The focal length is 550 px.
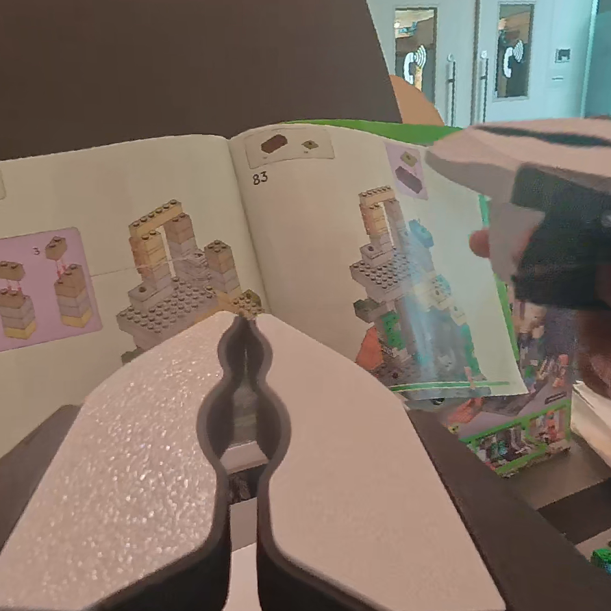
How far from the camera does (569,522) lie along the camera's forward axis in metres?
0.49

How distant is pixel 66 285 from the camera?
0.28 metres

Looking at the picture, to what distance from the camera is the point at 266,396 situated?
0.10 m

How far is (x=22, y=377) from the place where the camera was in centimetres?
26.7

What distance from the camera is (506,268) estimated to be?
0.24 meters

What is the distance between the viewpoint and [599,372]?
227 mm

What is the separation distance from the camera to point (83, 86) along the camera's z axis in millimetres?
318
